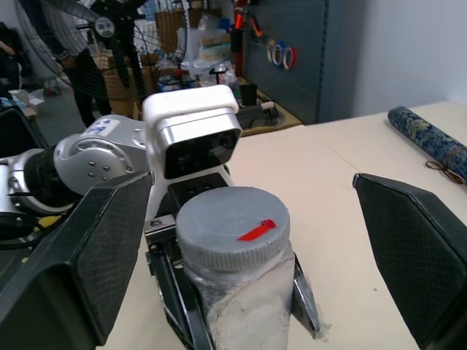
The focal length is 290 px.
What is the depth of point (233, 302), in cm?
9.6
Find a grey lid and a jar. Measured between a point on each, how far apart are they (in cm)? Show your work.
Grey lid: pixel (231, 223), depth ≈ 9.7 cm
Jar: pixel (244, 313), depth ≈ 10.0 cm
Difference across the image ≈ 3.2 cm
Depth difference = 10.0 - 9.7 = 0.3 cm
Straight-line distance = √(difference across the image² + depth difference²) = √(3.2² + 0.3²) = 3.2 cm
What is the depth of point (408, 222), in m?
0.07
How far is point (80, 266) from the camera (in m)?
0.06
